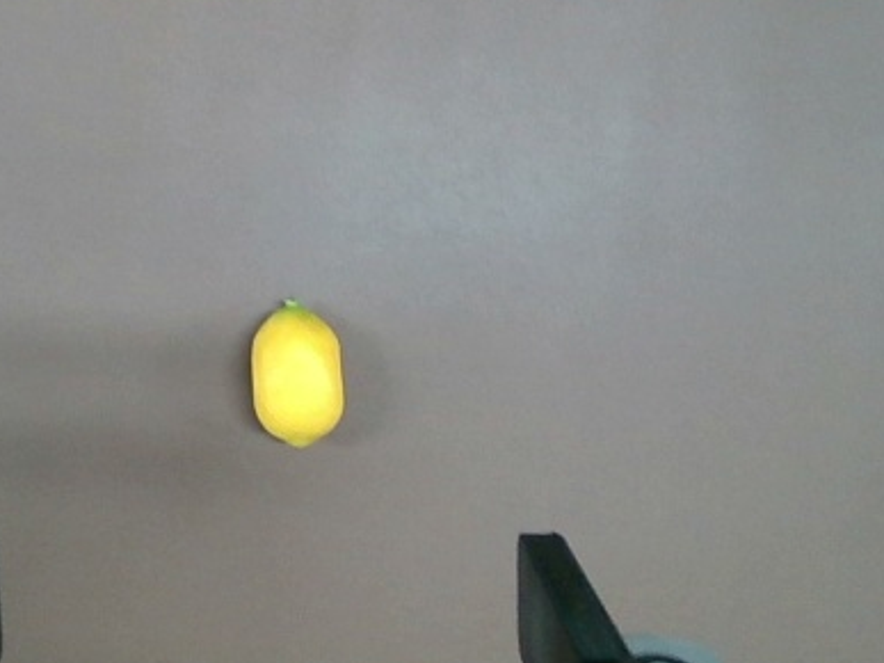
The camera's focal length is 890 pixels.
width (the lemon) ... 56 millimetres
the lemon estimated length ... 93 millimetres
